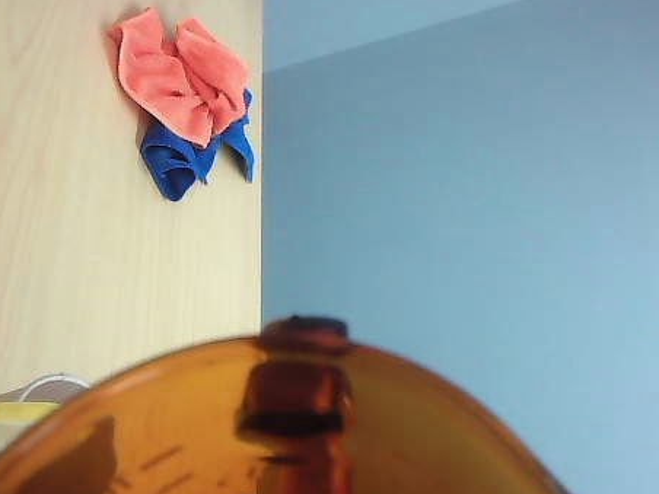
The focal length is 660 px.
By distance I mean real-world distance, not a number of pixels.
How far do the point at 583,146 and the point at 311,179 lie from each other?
0.902 meters

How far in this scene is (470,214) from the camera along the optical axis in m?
2.013

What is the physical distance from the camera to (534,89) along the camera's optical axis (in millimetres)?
2130

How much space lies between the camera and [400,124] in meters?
2.285

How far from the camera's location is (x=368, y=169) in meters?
2.247

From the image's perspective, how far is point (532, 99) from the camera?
6.939 ft

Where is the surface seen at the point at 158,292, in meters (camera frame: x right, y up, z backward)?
(-0.145, -0.039, -0.570)

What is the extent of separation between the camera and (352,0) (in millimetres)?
2343

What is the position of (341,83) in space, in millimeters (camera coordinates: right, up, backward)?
(47, 604, -2485)

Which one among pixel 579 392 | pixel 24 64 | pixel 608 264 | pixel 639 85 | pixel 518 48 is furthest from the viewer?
pixel 518 48

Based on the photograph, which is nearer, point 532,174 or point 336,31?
point 532,174

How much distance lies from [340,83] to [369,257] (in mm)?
759

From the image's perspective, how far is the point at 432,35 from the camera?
94.90 inches

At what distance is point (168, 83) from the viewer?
61.2cm

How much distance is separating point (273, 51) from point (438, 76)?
66.0 centimetres

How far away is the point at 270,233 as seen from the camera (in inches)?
89.75

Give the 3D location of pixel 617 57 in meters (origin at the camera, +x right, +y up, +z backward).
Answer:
(0.898, 0.591, -2.057)

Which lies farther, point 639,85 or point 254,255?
point 639,85

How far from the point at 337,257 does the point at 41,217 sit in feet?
5.535

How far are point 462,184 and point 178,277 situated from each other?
1.585m

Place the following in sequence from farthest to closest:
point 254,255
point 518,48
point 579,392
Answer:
1. point 518,48
2. point 579,392
3. point 254,255

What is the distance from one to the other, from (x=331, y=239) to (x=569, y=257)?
2.455ft

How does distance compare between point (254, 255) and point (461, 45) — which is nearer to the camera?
point (254, 255)
